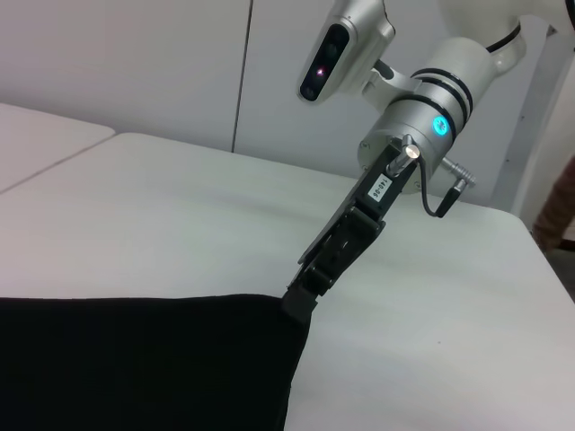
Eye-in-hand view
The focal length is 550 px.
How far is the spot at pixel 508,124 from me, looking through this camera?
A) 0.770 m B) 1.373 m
A
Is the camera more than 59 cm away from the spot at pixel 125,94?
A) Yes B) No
A
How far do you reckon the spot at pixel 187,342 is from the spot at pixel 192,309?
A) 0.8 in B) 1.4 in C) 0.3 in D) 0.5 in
B
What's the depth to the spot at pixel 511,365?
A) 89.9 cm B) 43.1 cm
B
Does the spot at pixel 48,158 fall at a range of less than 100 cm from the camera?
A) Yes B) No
A
